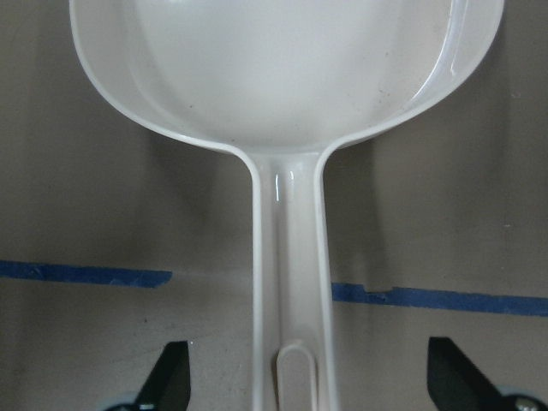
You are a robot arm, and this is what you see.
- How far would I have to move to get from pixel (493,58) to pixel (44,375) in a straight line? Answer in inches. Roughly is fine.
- 13 in
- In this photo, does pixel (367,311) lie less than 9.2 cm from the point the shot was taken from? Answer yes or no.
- No
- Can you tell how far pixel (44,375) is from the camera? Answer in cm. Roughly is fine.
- 23 cm
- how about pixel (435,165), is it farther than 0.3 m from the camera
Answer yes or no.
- No
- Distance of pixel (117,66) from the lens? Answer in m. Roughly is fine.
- 0.23 m
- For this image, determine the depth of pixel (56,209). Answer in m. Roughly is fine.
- 0.24 m
